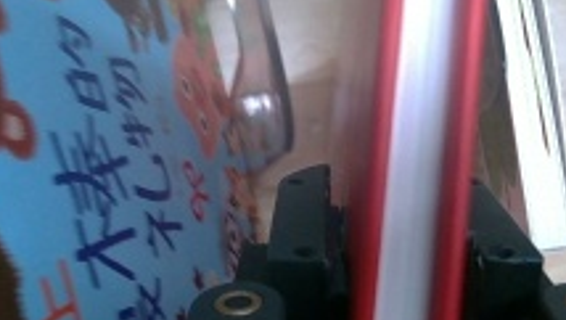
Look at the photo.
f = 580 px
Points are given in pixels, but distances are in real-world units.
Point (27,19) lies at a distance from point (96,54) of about 3.0 cm.
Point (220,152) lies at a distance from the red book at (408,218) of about 19.6 cm.
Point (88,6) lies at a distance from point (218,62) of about 12.8 cm.
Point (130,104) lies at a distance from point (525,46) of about 13.2 cm.
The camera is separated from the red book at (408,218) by 7.1 cm.
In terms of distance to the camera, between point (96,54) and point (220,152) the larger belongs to point (220,152).
